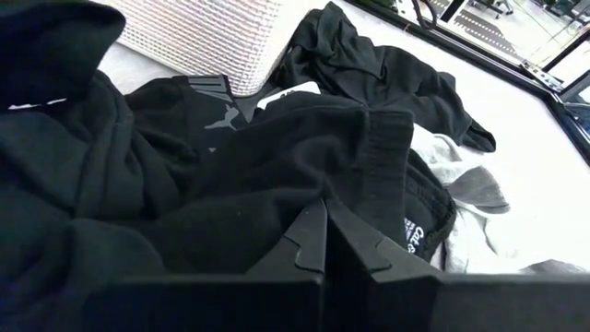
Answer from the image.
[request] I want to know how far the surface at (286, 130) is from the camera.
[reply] 5.0 inches
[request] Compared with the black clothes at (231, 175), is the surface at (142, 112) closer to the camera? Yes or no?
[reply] No
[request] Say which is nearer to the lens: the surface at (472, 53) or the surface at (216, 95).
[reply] The surface at (216, 95)
